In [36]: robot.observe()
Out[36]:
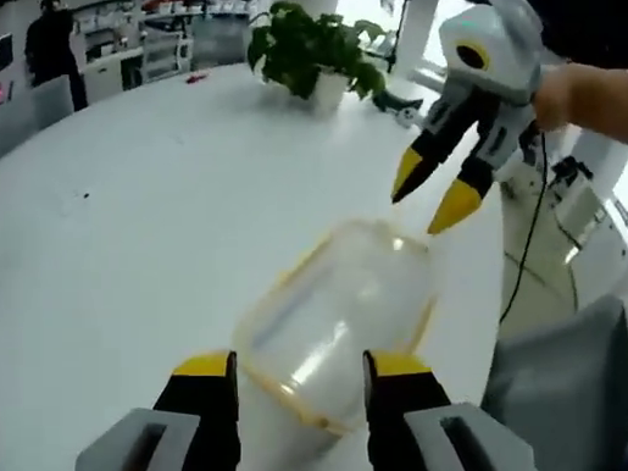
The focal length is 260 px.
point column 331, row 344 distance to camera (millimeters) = 229
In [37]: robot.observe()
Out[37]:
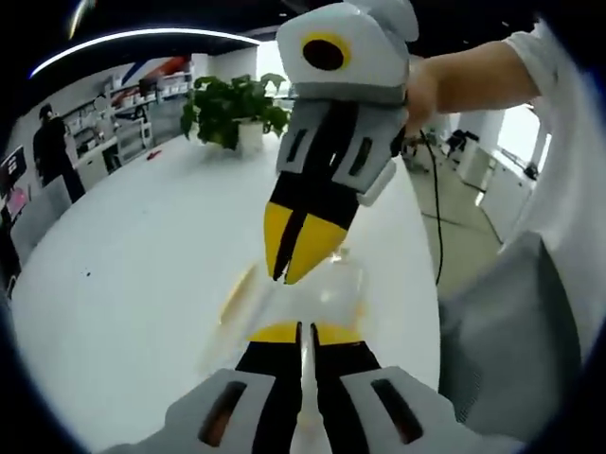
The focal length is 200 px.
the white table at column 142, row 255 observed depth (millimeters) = 265
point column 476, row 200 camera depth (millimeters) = 2211
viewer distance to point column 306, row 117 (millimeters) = 131
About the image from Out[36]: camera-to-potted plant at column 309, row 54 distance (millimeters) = 477
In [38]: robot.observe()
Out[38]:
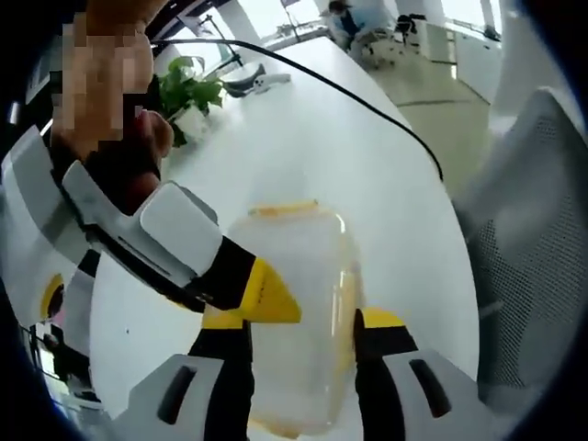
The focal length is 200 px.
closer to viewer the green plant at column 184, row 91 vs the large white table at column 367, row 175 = large white table
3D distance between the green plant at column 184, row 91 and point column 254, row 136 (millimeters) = 278
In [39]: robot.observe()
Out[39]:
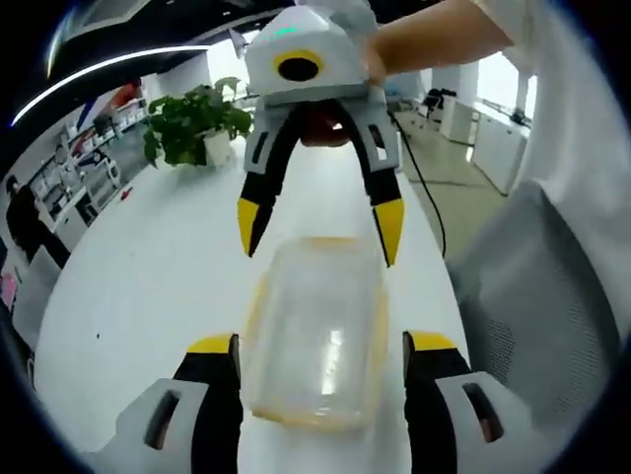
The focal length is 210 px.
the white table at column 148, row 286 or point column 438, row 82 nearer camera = white table at column 148, row 286
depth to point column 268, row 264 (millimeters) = 296
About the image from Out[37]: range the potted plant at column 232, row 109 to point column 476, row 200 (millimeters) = 3256
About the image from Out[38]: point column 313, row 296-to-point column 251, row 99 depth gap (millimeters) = 356
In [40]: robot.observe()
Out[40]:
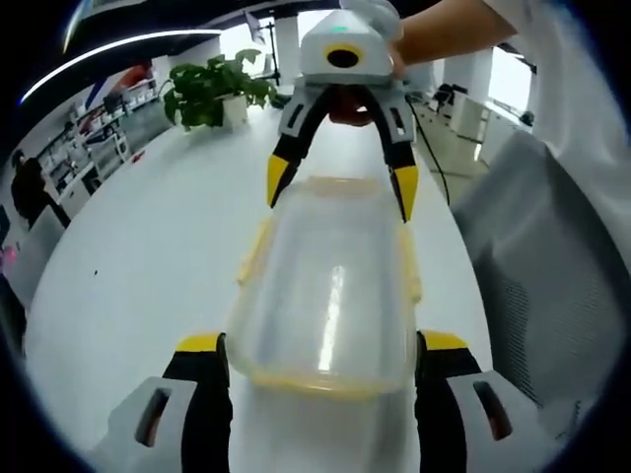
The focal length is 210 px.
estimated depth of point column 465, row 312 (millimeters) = 171
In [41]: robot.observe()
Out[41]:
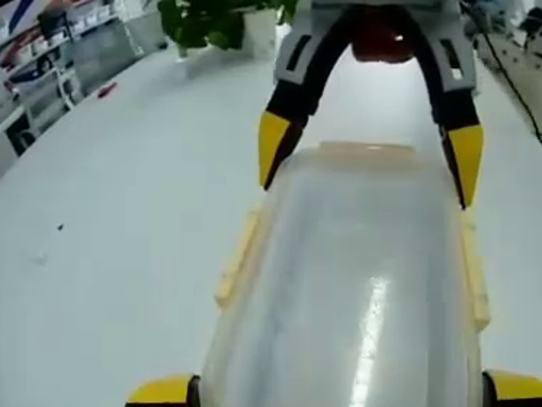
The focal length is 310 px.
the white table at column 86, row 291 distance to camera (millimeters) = 256
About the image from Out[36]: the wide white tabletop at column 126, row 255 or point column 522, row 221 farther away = point column 522, row 221
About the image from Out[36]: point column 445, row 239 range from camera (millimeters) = 362
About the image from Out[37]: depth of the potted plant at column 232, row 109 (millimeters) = 458
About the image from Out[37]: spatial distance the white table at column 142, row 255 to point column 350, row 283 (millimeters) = 355
